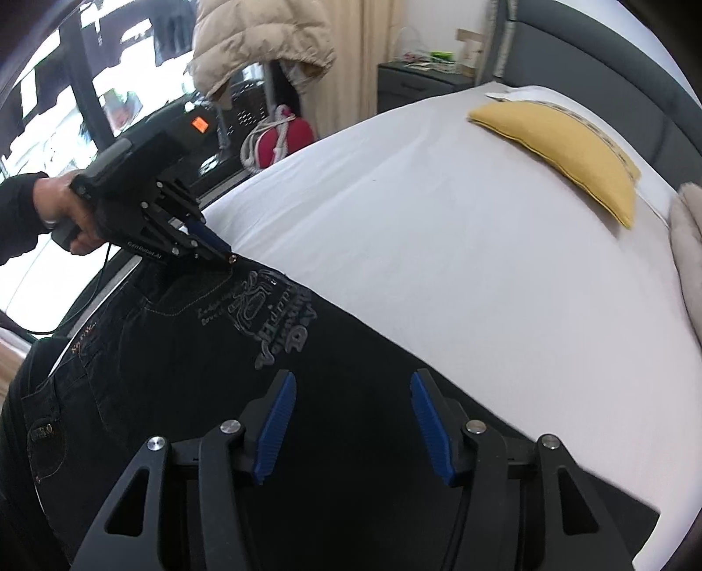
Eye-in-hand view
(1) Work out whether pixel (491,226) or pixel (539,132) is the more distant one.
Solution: pixel (539,132)
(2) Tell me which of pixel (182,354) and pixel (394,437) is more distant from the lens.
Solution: pixel (182,354)
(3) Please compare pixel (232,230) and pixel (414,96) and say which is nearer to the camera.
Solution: pixel (232,230)
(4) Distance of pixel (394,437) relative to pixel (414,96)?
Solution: approximately 61.7 inches
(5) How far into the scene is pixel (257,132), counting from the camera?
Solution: approximately 36.1 inches
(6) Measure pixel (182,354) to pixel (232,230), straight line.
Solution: approximately 5.8 inches
